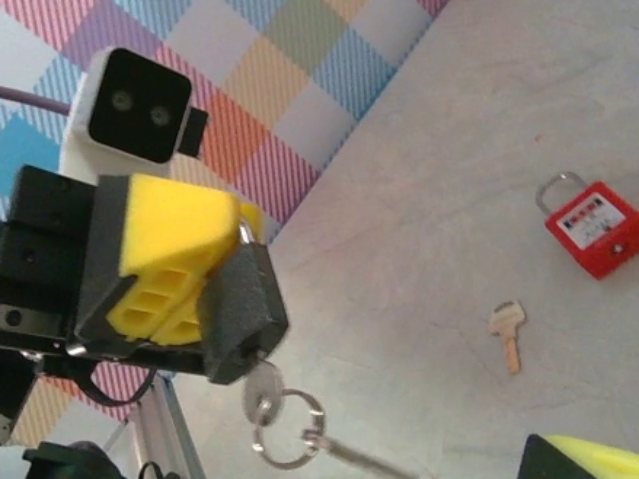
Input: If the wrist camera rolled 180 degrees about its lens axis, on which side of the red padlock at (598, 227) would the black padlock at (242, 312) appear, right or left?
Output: Right
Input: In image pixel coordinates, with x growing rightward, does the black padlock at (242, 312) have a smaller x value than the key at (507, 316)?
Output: Yes
